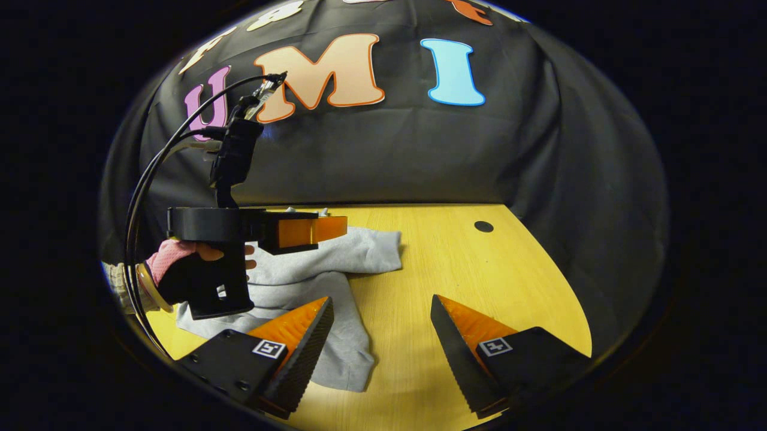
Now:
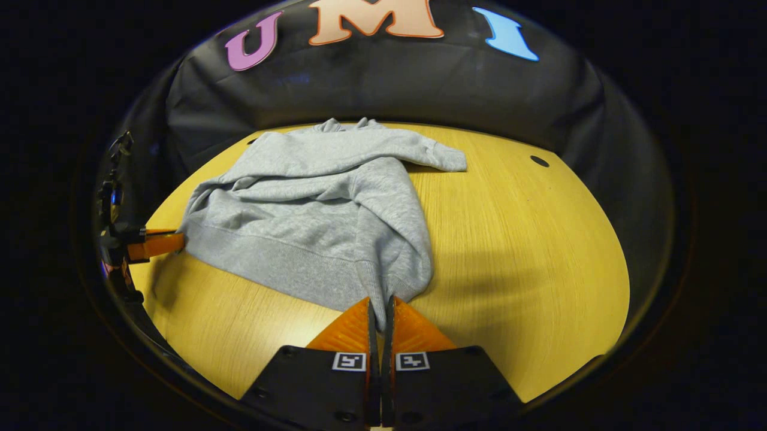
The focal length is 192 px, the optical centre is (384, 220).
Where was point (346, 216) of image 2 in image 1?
hidden
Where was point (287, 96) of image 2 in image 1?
[247, 180]
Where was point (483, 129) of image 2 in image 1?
[429, 200]
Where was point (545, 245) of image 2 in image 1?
hidden
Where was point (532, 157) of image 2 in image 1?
[476, 223]
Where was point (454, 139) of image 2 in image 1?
[397, 222]
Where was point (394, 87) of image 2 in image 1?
[339, 172]
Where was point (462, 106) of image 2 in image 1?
[405, 183]
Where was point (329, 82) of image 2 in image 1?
[282, 169]
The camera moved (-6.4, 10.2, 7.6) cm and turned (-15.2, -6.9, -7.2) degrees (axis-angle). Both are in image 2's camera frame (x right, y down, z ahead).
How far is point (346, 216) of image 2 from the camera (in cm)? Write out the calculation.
Same point in image 1: hidden, so can't triangulate
Depth ≈ 20.8 cm
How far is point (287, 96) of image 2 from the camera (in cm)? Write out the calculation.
Same point in image 1: (247, 180)
Lens distortion: too large to triangulate
Depth ≈ 42.8 cm
